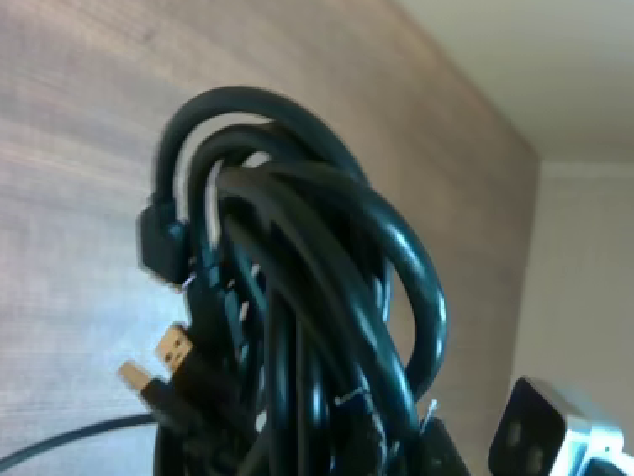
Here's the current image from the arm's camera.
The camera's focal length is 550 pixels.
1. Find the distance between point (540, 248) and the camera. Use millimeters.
893 millimetres.
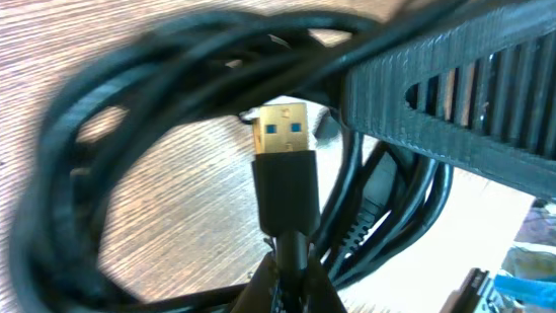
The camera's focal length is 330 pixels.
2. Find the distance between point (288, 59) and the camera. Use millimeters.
90 millimetres.
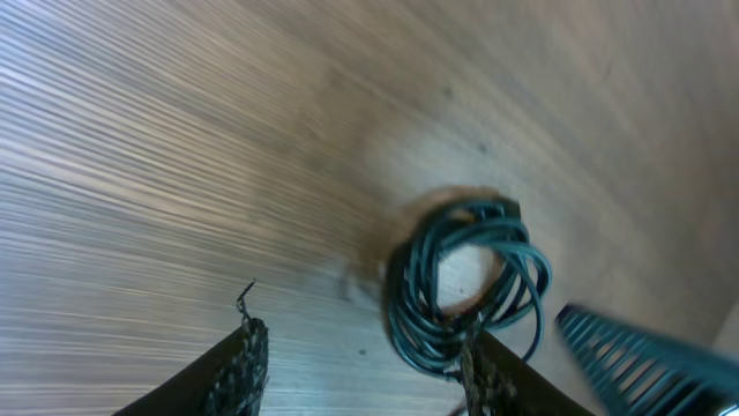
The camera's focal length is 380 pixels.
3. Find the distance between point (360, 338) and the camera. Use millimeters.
251 millimetres.
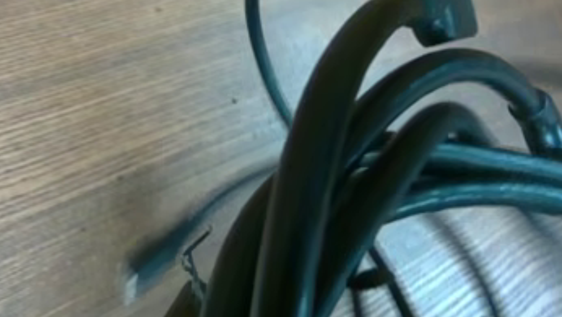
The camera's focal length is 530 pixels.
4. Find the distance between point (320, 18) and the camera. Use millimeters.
326 millimetres.
